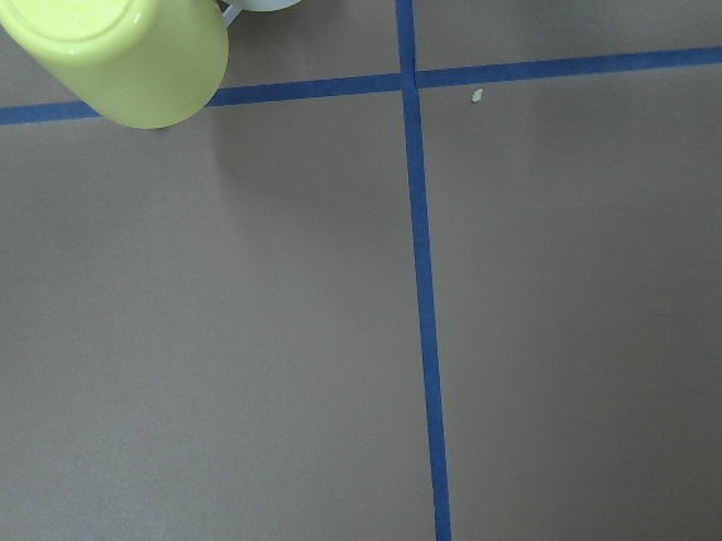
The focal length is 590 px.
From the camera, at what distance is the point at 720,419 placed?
1.216 feet

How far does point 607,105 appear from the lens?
1.158ft

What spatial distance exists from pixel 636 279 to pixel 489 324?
9.3 cm

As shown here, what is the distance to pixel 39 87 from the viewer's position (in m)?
0.344

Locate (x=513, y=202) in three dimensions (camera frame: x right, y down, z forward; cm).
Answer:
(9.2, -4.1, 35.7)

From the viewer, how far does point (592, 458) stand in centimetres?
37.1

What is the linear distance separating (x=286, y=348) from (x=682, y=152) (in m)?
0.267

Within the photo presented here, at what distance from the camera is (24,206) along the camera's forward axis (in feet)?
1.150

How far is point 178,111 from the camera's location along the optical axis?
0.856 ft

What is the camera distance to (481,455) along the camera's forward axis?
370mm

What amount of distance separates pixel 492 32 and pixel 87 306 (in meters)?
0.292

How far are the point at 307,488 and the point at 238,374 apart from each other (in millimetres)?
85

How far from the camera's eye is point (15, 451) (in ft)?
1.191

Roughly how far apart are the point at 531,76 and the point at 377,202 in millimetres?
117

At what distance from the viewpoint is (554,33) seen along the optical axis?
1.144 ft

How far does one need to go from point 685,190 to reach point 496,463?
0.203 m

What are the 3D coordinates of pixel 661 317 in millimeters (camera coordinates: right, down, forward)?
(185, 29, 364)

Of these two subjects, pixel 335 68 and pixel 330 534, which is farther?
pixel 330 534

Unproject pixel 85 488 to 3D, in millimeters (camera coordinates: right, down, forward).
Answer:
(-174, 138, 366)

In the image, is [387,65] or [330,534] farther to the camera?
[330,534]
